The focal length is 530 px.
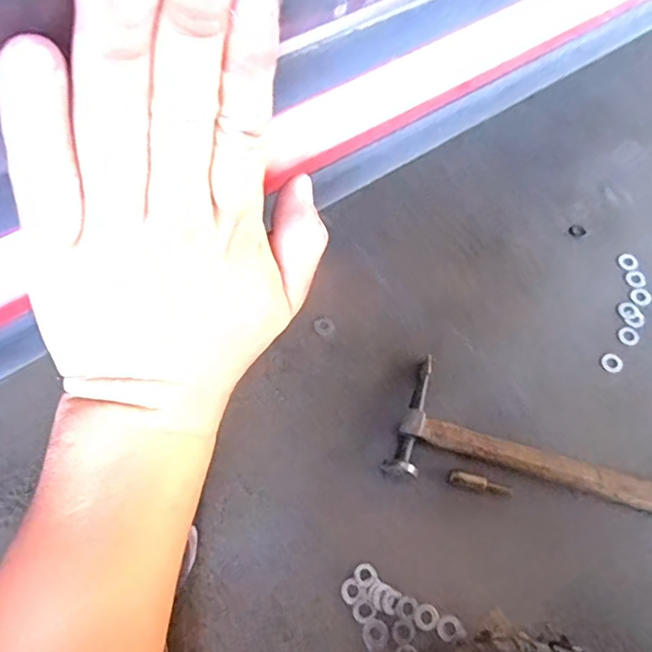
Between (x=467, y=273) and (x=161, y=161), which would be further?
(x=467, y=273)

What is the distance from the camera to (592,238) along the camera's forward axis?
69.9 centimetres

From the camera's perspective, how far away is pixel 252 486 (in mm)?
592

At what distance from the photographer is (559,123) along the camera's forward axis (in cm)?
78.2

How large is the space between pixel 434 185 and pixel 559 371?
0.304 meters

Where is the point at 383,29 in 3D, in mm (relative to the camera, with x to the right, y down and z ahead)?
(26, -133, 240)

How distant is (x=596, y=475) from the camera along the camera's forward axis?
0.556 meters

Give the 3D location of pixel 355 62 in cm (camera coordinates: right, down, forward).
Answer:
(1.4, -12.1, 24.6)

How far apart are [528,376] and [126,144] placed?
1.854 feet

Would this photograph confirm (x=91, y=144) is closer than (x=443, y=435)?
Yes

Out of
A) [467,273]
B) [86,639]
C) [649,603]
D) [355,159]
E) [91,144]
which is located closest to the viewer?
[91,144]

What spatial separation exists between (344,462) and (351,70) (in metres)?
0.448

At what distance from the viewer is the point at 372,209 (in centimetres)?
73.3

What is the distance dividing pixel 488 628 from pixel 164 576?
1.429ft

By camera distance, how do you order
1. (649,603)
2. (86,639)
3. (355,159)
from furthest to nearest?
1. (649,603)
2. (355,159)
3. (86,639)

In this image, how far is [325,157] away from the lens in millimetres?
260

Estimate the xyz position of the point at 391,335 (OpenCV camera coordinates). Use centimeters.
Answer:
(8.2, 1.2, 66.4)

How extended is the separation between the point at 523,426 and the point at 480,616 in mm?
203

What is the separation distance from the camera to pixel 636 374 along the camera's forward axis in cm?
62.2

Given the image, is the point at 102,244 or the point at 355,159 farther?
the point at 355,159

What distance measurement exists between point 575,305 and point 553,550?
0.290 metres

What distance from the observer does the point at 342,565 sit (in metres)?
0.555

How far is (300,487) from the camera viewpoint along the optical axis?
23.22 inches
